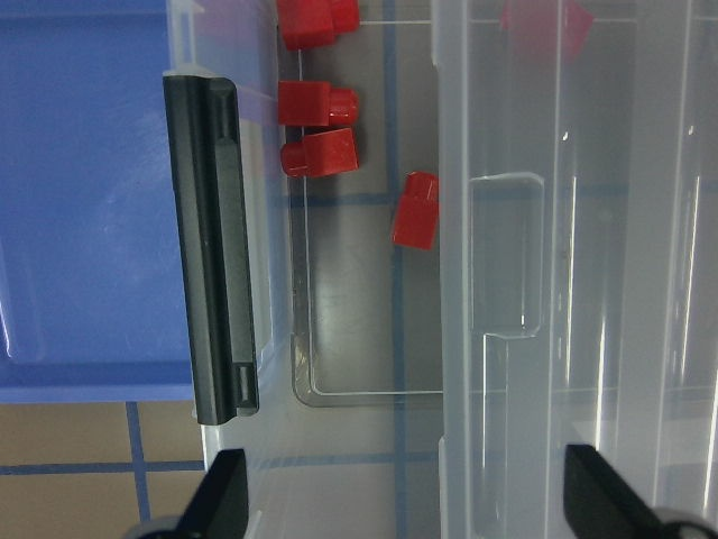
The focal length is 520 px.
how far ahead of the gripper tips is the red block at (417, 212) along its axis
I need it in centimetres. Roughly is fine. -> 24 centimetres along the approach axis.
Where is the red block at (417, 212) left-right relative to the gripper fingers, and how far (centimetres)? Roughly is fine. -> Approximately 3 centimetres to the right.
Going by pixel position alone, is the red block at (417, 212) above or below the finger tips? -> The red block at (417, 212) appears above the finger tips in the picture.
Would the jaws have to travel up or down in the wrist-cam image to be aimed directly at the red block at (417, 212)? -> Move the hand up.
